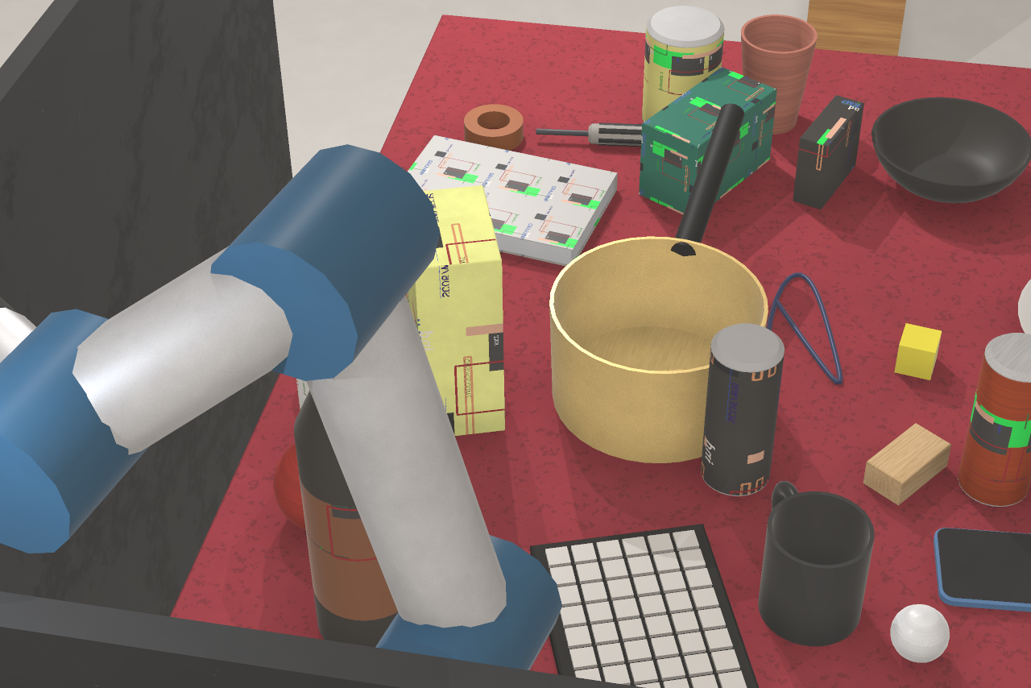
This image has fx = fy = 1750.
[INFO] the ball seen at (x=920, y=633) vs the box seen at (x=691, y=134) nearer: the ball
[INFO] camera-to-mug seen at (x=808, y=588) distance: 1.19 metres
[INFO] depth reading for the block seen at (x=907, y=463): 1.33 metres
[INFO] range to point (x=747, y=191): 1.64 metres
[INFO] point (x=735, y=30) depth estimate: 3.33 metres
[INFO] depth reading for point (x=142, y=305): 0.87 metres
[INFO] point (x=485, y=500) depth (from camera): 1.34 metres
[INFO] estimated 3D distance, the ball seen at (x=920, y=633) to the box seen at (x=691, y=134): 0.56 metres
